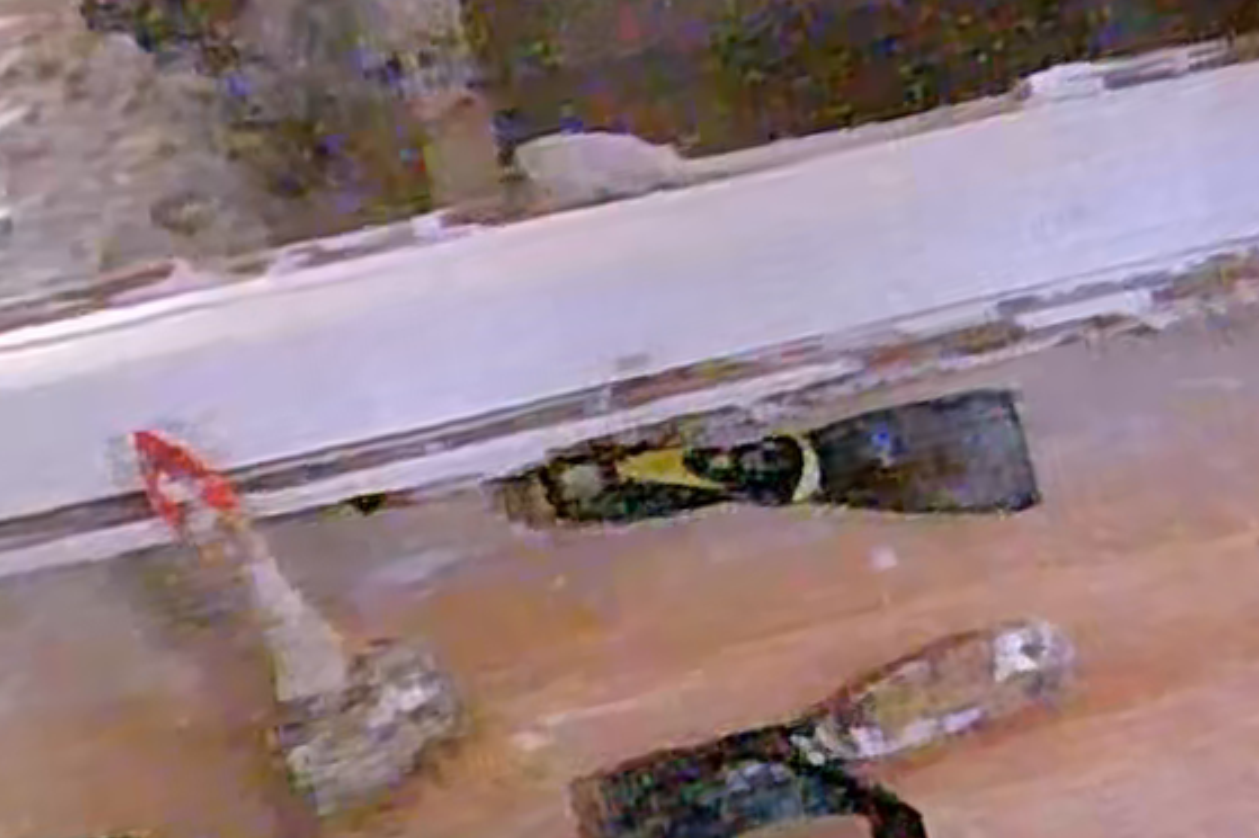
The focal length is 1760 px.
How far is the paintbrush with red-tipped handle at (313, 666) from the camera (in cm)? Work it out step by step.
Edge pixels: (154, 431), (349, 812)
Physical size: about 15.4 cm
Size in the image = sqrt((349 - 154)^2 + (812 - 431)^2) = 428 px
Depth = focal length * physical size / size in the image = 1760 * 15.4 / 428 = 63.3 cm
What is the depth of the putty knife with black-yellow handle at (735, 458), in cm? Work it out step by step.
Edge pixels: (497, 485), (1036, 468)
Physical size: about 21.8 cm
Size in the image = sqrt((1036 - 497)^2 + (485 - 468)^2) = 539 px
Depth = focal length * physical size / size in the image = 1760 * 21.8 / 539 = 71.2 cm
